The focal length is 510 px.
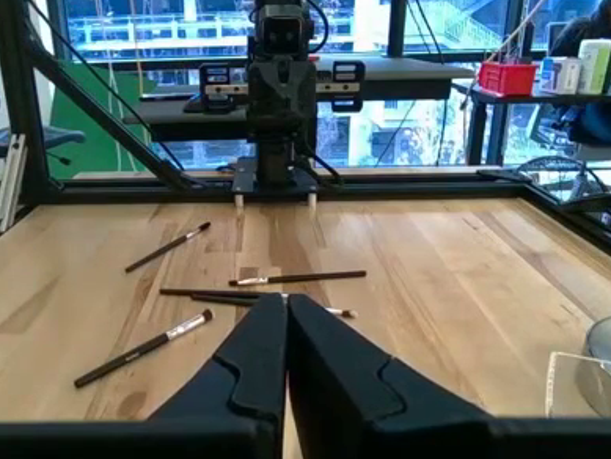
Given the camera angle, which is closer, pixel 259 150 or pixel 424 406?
pixel 424 406

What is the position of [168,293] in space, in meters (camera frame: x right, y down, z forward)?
(-0.135, 0.063, 0.490)

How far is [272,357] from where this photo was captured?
0.074 metres

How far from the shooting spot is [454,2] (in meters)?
3.504

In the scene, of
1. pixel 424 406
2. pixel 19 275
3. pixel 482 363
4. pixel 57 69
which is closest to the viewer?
pixel 424 406

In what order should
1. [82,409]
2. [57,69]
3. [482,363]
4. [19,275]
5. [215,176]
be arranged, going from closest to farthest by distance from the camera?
[82,409], [482,363], [19,275], [57,69], [215,176]

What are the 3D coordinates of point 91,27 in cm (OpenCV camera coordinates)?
(-142.9, -135.2, 323.7)

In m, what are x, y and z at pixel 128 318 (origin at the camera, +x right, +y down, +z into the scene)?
(-0.161, 0.080, 0.444)

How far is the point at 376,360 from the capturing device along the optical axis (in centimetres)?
7.6

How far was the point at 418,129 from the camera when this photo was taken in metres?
3.343

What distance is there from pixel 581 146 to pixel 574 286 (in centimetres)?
253.4

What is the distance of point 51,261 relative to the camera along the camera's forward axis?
0.547 metres

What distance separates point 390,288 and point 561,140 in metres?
2.698

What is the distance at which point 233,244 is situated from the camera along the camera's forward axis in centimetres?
61.1

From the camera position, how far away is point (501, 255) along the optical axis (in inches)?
23.47

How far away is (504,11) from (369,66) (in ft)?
9.146

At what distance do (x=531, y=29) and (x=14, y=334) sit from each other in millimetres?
3534

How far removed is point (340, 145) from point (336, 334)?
133.29 inches

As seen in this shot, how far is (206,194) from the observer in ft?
2.478

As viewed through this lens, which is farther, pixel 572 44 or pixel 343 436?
pixel 572 44

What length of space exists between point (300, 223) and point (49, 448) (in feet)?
2.124

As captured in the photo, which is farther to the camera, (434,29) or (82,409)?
(434,29)

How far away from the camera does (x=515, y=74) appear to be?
7.538 ft
